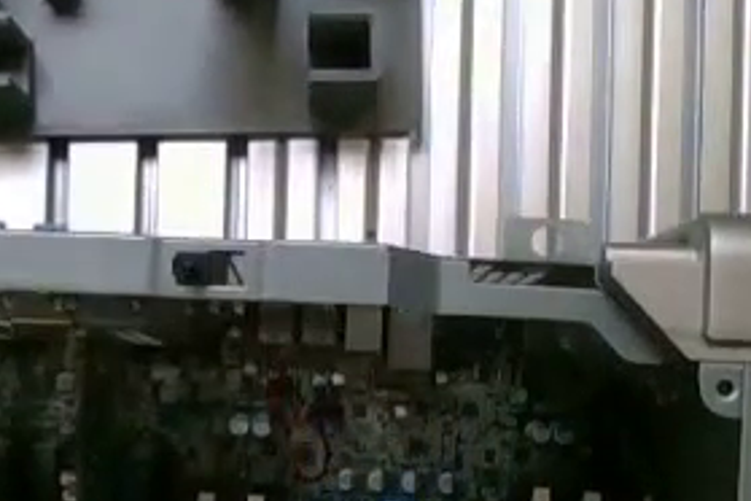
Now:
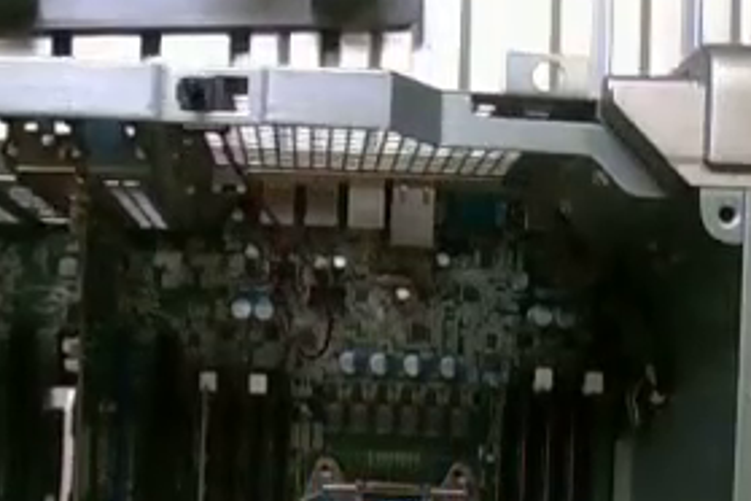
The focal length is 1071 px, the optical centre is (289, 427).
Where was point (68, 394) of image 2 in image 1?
out of view
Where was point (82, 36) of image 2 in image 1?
[79, 142]
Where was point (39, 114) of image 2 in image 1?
[35, 291]
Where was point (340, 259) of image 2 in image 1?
[338, 376]
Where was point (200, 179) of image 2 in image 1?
[197, 308]
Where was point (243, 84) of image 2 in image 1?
[239, 256]
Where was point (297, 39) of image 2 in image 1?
[295, 145]
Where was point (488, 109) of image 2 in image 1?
[485, 270]
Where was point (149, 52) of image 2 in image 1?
[146, 157]
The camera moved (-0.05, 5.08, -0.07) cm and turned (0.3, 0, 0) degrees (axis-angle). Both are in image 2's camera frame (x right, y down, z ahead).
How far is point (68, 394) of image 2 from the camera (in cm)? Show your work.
Match in image 1: out of view, so can't triangulate
Depth by eye ≈ 38.5 cm
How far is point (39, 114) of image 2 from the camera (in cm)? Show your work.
Match in image 1: (35, 291)
Lens distortion: small
With the camera's turn undone = (35, 291) rotated by (-0.3, 0, 0) degrees = (35, 297)
Shift in y = 297 - 114 = 183 px
Pixels from centre = 297 - 427 = -130 px
Depth = (focal length * move down - pixels from centre * move ahead) / shift = (1071 * 5.08 - (-130) * (-0.07)) / 183 = (5440.68 - 9.1) / 183 = 5431.58 / 183 = 29.7 cm
